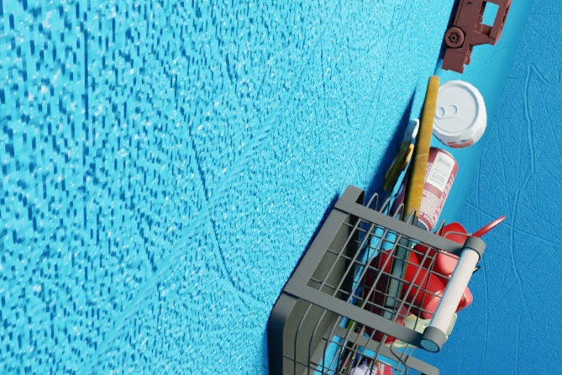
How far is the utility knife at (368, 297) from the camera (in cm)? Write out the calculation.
Edges: (387, 253), (342, 358)
True size across the line of sight: about 15.5 cm
Apparent size = sqrt((387 - 342)^2 + (358 - 253)^2) = 114 px
Focal length: about 770 px
Depth = focal length * true size / apparent size = 770 * 15.5 / 114 = 104.7 cm
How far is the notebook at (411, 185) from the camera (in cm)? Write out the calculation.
Edges: (436, 76), (390, 319)
True size across the line of sight: about 27.4 cm
Apparent size = sqrt((436 - 390)^2 + (319 - 76)^2) = 247 px
Depth = focal length * true size / apparent size = 770 * 27.4 / 247 = 85.4 cm
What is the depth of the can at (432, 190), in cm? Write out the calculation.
Edges: (456, 160), (419, 221)
True size across the line of sight: about 9.7 cm
Apparent size = sqrt((456 - 419)^2 + (221 - 160)^2) = 71 px
Depth = focal length * true size / apparent size = 770 * 9.7 / 71 = 105.2 cm
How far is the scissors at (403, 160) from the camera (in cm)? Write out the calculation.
Edges: (418, 119), (386, 192)
True size across the line of sight: about 9.3 cm
Apparent size = sqrt((418 - 386)^2 + (192 - 119)^2) = 80 px
Depth = focal length * true size / apparent size = 770 * 9.3 / 80 = 89.5 cm
